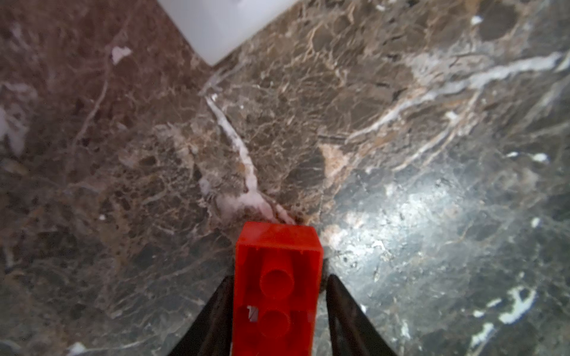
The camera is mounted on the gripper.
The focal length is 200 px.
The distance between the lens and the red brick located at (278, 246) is 7 cm.
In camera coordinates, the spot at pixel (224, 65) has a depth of 9 cm.
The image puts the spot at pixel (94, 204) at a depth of 9 cm.
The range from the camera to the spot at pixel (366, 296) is 10 cm.
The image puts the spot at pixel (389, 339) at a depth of 10 cm.
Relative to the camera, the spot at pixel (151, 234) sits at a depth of 10 cm.
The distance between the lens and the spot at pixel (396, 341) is 10 cm.
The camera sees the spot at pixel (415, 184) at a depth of 9 cm.
